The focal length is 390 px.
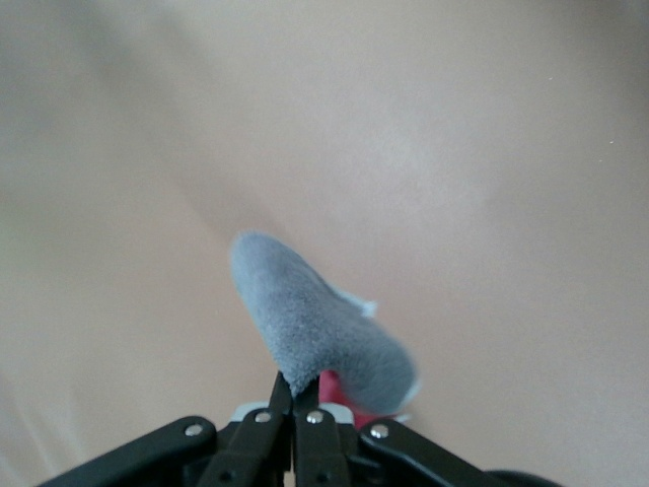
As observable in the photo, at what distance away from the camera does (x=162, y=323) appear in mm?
495

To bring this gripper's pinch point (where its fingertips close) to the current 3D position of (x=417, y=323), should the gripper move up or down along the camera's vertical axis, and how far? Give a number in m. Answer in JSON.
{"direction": "down", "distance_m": 0.028}

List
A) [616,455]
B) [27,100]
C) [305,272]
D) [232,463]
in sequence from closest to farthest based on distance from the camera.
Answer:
[232,463]
[305,272]
[616,455]
[27,100]

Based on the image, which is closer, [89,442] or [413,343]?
[413,343]

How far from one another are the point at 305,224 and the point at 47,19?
49.1 cm

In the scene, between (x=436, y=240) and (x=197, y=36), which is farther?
(x=197, y=36)

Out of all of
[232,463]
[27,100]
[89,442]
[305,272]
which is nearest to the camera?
[232,463]

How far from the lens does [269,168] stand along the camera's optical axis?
0.487 m

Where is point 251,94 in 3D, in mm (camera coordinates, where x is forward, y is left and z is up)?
(498, 96, 191)

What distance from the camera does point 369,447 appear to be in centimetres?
10.4

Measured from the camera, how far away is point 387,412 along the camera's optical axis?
17.0cm

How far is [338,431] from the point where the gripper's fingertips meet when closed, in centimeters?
5.3

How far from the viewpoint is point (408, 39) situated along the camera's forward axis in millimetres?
469

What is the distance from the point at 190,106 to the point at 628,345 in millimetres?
580

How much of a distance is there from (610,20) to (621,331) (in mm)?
340

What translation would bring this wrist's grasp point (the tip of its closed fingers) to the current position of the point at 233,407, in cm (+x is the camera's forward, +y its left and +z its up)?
(30.7, 10.2, -13.6)

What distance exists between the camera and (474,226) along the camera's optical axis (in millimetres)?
440

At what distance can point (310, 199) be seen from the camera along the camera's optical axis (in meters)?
0.474

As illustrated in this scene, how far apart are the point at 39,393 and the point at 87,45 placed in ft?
1.582

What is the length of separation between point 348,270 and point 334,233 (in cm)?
4.6

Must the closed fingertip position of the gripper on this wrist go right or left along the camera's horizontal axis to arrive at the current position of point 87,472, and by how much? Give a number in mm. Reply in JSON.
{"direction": "left", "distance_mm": 46}

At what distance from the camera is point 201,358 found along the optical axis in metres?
0.483

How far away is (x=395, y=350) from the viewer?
175 mm

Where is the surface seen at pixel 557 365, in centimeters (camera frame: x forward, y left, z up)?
(41.4, -24.5, -12.8)

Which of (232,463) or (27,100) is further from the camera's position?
(27,100)

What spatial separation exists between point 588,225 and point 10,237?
73.7 cm

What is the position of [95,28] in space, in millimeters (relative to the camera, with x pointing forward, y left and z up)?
(546, 325, 304)
